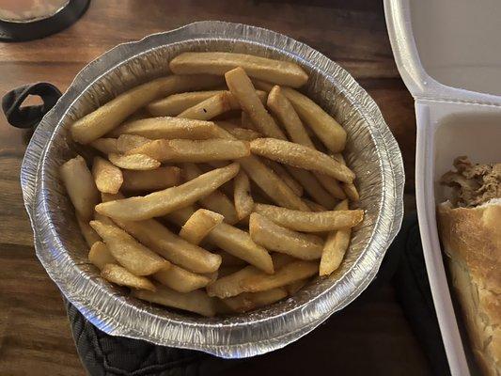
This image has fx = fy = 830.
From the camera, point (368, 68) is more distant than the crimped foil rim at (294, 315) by 0.135 metres.
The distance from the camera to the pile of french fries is 0.409 metres.
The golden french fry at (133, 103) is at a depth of 0.441 metres.
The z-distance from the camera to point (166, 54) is 0.465 metres.
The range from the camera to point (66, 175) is 0.424 metres.
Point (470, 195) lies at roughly 0.434 metres from the camera.
